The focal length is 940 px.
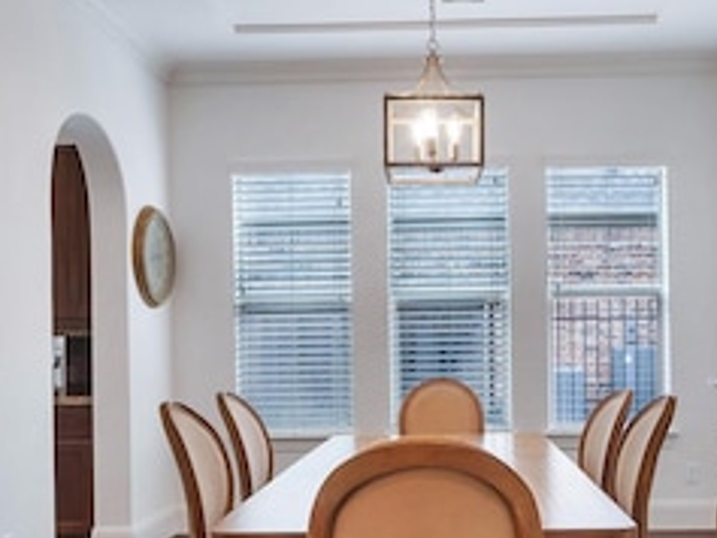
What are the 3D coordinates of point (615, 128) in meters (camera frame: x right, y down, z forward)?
(1.55, -0.83, 5.63)

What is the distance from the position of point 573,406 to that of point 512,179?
1411 millimetres

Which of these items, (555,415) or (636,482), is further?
(555,415)

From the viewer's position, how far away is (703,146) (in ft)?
18.3

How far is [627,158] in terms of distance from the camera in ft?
18.4

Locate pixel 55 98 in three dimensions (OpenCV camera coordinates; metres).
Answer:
(-1.33, -0.75, 4.37)

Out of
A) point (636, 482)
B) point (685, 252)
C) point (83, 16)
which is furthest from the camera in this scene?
point (685, 252)

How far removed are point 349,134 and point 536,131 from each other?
113 cm

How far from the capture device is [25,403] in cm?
396

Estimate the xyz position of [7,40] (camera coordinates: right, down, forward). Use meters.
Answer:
(-1.38, -0.90, 3.95)

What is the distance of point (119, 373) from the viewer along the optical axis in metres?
5.10

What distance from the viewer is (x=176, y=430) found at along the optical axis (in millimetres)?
2779

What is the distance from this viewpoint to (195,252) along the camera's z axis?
5865 mm

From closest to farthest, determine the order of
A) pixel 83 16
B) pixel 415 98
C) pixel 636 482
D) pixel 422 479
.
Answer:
pixel 422 479 → pixel 636 482 → pixel 415 98 → pixel 83 16

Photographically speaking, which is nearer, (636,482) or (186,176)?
(636,482)

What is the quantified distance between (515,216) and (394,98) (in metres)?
2.34

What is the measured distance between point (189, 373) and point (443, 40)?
8.11ft

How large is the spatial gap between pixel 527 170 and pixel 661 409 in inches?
120

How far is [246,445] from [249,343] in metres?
2.44

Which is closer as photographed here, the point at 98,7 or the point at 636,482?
the point at 636,482

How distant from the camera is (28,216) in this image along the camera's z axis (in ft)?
13.3

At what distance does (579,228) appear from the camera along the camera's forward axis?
18.5 ft

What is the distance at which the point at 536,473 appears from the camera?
283 cm
